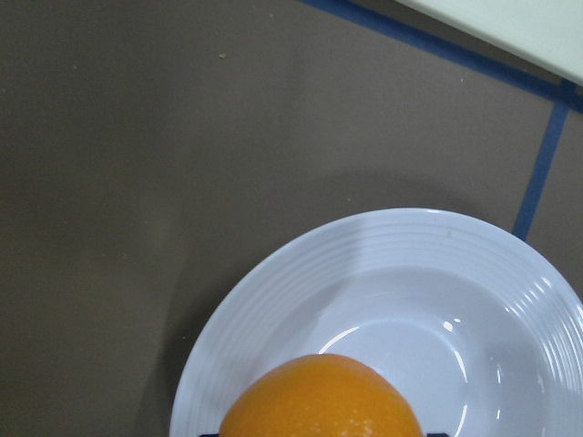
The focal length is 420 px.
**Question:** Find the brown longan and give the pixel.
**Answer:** I don't see the brown longan anywhere in the frame.

**Question:** How far from the spot at pixel (436,61) is the white plate seen at (410,299) (mm)? Answer in a sentence.
**Answer:** The white plate seen at (410,299) and the spot at pixel (436,61) sit about 131 millimeters from each other.

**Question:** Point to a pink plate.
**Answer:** I don't see a pink plate.

**Question:** From the camera, how far is the orange seen at (323,401) (mm)? Answer in a sentence.
**Answer:** From where the picture was taken, the orange seen at (323,401) is about 130 millimeters away.

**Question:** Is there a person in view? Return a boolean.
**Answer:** False

